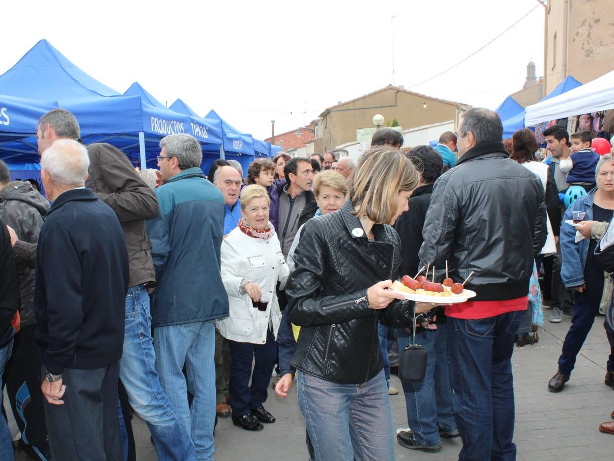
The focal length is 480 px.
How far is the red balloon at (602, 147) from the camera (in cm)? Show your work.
Edge pixels: (591, 146), (610, 146)
True span: about 23.6 cm
Apparent span = 610 - 591 = 19 px
Distance = focal length * true span / apparent span = 480 * 23.6 / 19 = 596.2 cm
